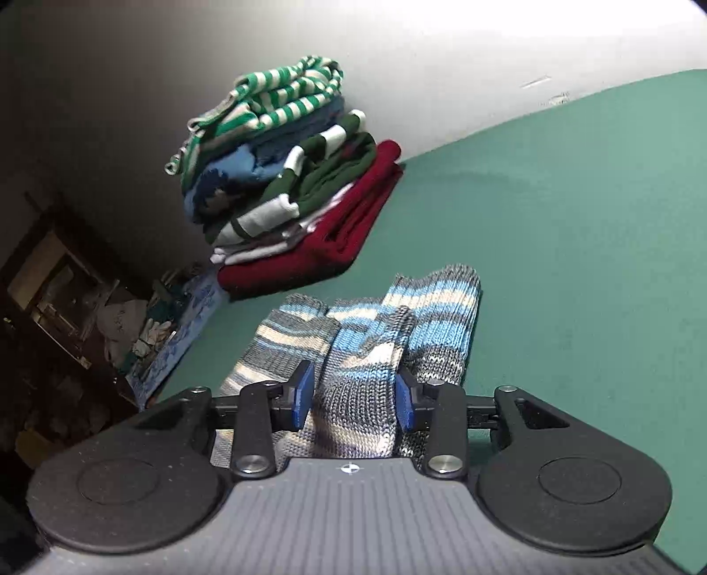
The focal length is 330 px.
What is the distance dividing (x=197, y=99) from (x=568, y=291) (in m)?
0.658

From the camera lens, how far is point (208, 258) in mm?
1011

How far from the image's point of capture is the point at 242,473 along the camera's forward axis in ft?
0.167

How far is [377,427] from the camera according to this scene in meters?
0.124

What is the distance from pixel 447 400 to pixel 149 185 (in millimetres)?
1043

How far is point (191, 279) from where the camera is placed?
102.7 cm

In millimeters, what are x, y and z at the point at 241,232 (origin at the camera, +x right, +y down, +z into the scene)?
(-136, -65, 386)

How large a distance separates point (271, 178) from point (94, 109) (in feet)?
2.825

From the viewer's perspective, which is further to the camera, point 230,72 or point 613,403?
point 230,72

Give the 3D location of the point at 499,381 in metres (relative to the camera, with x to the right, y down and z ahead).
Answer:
(0.073, 0.047, 0.147)

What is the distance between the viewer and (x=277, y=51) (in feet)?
1.257

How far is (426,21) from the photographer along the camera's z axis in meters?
0.281

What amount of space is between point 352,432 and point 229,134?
295 mm

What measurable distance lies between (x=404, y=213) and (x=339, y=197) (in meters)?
0.075

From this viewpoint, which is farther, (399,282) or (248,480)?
(399,282)

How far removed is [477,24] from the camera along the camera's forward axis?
0.258 m

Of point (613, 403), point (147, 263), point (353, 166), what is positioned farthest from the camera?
point (147, 263)

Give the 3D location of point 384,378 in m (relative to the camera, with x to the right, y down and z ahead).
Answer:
(0.014, 0.040, 0.137)

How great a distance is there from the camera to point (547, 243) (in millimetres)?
182

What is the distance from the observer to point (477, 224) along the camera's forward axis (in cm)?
24.3

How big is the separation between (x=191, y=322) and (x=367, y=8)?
2.209 ft

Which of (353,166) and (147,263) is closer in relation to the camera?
(353,166)

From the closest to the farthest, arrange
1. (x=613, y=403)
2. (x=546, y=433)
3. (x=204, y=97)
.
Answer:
(x=546, y=433) < (x=613, y=403) < (x=204, y=97)
